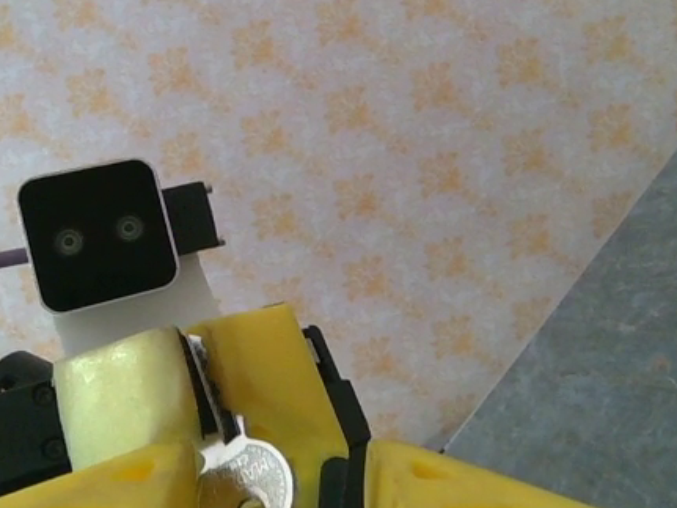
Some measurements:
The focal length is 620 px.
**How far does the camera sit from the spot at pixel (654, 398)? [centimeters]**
45.0 cm

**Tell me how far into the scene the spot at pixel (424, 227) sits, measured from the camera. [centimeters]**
69.4 cm

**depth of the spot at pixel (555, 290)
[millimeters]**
716 mm

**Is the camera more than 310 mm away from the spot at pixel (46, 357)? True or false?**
True

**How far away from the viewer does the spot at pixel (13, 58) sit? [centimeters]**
63.1 cm

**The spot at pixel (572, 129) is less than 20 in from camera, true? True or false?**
False

